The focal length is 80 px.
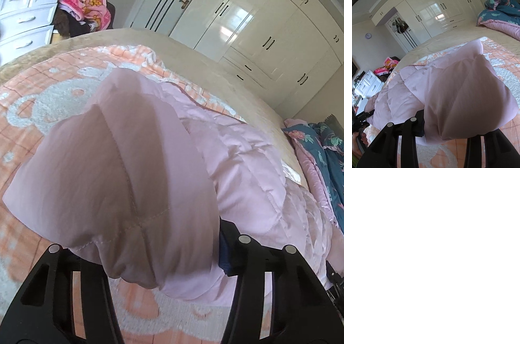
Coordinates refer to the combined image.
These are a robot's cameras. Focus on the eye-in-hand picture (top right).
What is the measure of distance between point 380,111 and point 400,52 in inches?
125.58

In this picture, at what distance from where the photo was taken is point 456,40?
59.4cm

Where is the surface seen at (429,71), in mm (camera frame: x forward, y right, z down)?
(174, -14, -28)

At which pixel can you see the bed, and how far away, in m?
(441, 42), 0.738 m

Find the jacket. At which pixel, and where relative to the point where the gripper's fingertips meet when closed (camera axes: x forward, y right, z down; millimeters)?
(396, 93), offset (60, -113, -15)

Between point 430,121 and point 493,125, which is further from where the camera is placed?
point 430,121

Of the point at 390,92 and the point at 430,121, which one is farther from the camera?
the point at 390,92

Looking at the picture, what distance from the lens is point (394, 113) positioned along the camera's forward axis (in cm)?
14.9

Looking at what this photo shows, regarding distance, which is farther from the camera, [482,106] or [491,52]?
[491,52]

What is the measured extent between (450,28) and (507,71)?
7.699ft

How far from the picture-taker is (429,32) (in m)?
2.024

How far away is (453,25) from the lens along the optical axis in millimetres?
1803

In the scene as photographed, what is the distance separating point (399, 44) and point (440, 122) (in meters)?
3.562

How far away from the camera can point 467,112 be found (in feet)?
0.208

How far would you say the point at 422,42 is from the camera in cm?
227.5

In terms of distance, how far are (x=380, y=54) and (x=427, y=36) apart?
154.2cm

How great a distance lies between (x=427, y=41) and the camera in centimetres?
123.0

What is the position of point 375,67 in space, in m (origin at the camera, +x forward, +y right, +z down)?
(1.629, -1.637, -0.430)

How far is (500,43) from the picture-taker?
29.5 cm
